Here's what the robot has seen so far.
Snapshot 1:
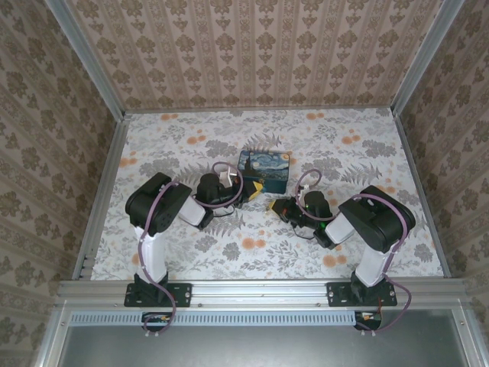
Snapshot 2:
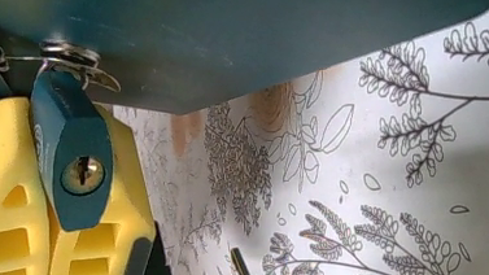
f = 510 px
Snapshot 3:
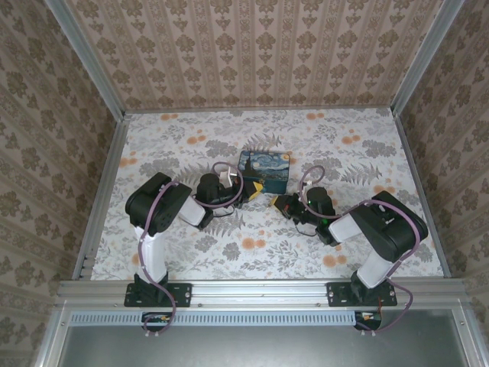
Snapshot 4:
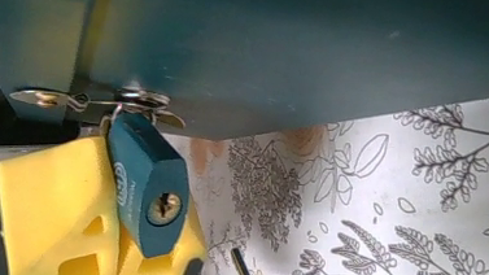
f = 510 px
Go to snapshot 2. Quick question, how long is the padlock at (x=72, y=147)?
32 millimeters.

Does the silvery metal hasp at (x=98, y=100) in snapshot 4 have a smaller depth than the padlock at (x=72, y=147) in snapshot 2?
No.

